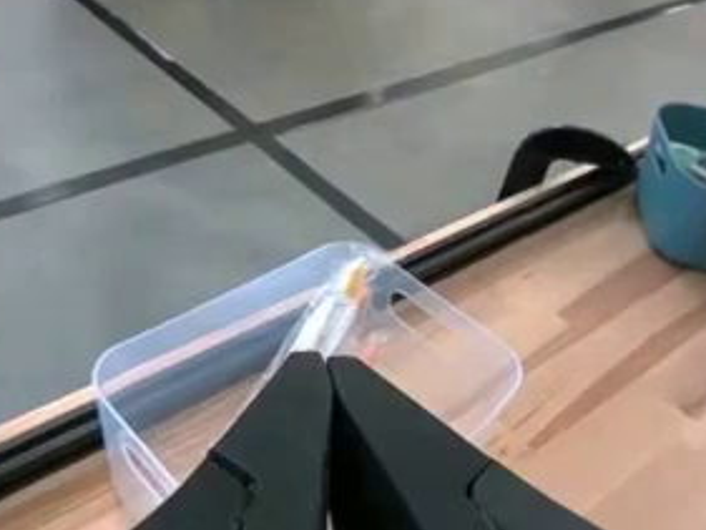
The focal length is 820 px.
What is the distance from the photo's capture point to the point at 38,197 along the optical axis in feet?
6.484

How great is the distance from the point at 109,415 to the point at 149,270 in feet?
4.964

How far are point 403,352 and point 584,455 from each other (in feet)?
0.419

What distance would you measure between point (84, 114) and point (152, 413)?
6.804 ft

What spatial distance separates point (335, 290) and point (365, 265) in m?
0.025

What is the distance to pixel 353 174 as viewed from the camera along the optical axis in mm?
2318

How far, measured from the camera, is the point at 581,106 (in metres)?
2.892

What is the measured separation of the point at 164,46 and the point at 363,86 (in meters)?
0.696

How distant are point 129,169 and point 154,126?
0.816ft

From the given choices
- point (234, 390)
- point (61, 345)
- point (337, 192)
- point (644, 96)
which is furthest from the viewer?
point (644, 96)

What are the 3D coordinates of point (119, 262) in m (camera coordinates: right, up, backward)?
(-0.545, 0.006, -1.839)

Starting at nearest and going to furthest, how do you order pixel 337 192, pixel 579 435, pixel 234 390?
pixel 234 390, pixel 579 435, pixel 337 192

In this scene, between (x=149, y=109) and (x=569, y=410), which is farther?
(x=149, y=109)

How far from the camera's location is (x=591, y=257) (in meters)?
0.670

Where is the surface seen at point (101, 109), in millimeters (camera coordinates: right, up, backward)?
(-756, 467, -2364)

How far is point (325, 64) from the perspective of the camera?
2844mm

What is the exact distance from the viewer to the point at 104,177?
82.17 inches

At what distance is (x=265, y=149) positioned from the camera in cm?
234.6

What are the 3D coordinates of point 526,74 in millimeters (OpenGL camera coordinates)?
(612, 689, -3028)

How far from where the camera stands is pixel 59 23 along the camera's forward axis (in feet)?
9.015

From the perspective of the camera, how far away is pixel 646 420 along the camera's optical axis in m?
0.541

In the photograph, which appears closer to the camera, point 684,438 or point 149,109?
point 684,438

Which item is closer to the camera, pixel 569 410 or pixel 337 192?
pixel 569 410
